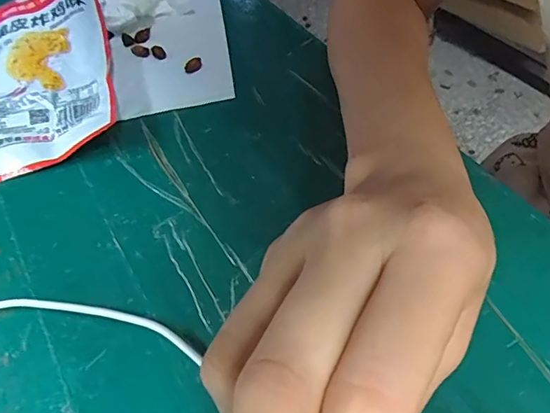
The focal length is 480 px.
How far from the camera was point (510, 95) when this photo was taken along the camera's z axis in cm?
125.3

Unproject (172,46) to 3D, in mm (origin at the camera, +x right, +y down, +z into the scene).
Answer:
(-76, -120, 359)

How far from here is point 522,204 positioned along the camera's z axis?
24.0 cm

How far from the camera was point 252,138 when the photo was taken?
0.298 m

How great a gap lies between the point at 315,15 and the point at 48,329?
1506mm

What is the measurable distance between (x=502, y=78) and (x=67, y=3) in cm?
123.2

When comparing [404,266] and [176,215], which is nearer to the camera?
[404,266]

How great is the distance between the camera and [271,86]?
32.5 cm

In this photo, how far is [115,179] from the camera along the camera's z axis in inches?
11.43

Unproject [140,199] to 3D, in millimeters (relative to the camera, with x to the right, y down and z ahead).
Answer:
(-76, -5, 278)

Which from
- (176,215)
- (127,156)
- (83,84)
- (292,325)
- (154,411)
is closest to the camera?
(292,325)

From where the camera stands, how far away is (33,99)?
1.073 feet

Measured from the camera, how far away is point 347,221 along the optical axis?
0.112 metres

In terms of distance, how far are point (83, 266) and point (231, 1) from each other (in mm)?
253

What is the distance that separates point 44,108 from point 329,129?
188 millimetres

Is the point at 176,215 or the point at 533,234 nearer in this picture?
the point at 533,234

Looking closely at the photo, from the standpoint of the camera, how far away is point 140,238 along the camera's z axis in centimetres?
26.3

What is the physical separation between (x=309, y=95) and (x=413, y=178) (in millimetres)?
165

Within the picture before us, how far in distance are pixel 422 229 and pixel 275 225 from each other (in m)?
0.157

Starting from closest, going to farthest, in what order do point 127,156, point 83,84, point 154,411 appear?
1. point 154,411
2. point 127,156
3. point 83,84

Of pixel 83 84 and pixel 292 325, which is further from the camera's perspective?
pixel 83 84

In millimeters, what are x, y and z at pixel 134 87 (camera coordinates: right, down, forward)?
(-98, -84, 340)

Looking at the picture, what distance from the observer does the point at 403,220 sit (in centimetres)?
10.8
